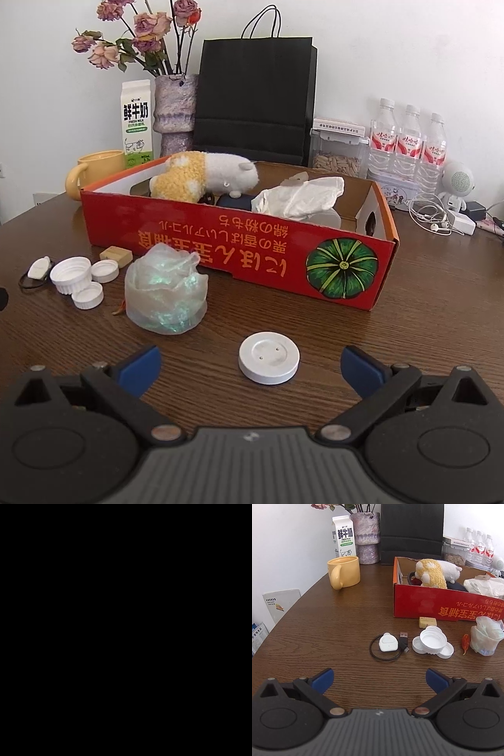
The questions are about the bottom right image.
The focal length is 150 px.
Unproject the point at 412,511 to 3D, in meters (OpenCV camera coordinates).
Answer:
(0.131, -0.464, 0.412)

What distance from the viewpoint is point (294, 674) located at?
0.609 feet

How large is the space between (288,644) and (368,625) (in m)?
0.158

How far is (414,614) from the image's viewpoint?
26.7cm

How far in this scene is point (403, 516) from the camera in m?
0.432

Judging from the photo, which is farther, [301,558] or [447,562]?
[301,558]

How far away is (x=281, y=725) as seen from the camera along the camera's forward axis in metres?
0.040

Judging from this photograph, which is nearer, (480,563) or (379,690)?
(379,690)

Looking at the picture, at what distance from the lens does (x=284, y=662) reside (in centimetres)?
20.4

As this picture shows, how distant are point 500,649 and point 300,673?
1.162 feet

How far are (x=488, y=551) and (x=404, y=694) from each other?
75.9 centimetres

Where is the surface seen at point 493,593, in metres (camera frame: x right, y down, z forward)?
(0.261, -0.085, 0.242)

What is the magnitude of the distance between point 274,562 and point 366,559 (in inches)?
26.70

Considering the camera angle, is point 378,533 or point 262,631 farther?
point 262,631

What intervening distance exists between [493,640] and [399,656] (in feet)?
0.490

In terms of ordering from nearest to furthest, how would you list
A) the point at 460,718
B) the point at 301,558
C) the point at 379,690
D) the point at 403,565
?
the point at 460,718 → the point at 379,690 → the point at 403,565 → the point at 301,558

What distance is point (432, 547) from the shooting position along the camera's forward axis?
0.491m

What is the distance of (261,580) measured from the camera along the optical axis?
79.6cm

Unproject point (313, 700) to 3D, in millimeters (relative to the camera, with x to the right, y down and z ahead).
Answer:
(-34, 37, 65)

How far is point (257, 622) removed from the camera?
3.631 feet

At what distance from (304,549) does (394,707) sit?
0.868 m

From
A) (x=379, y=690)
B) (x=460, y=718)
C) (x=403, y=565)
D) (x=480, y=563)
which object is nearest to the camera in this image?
(x=460, y=718)

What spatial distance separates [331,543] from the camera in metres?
0.627
